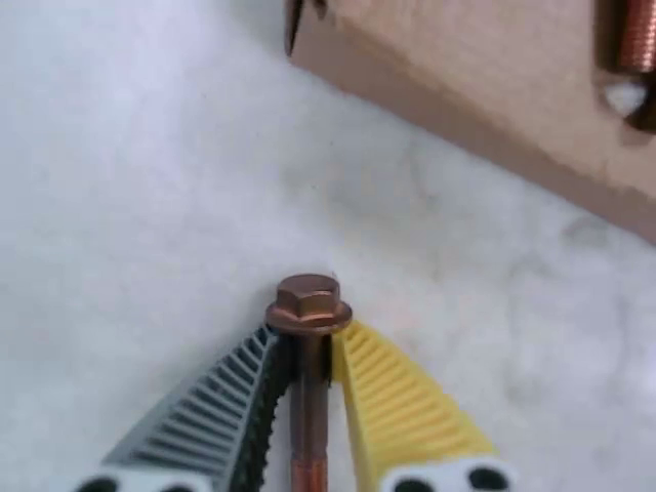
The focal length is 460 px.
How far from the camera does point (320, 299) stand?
11.3 cm

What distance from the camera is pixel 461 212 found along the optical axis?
136mm

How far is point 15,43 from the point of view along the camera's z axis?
11.8cm

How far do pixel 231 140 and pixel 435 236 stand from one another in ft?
0.210

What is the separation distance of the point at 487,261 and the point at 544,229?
0.065ft

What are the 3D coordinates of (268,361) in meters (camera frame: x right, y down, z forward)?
(-0.014, 0.027, 0.106)

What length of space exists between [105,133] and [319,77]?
2.35 inches

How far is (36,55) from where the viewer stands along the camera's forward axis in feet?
0.394

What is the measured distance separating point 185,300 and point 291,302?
37 mm

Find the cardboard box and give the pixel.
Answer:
(482, 92)

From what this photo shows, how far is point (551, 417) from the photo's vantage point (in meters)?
0.144

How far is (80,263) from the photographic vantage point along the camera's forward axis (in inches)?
5.06

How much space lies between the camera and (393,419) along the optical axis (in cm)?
8.9

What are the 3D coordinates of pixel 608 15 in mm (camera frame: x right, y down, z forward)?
(78, -64, 129)

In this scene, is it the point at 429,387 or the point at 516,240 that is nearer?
the point at 429,387

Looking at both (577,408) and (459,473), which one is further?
(577,408)

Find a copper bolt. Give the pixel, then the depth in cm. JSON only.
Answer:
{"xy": [309, 301], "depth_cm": 11.2}

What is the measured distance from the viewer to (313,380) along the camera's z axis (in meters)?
0.117
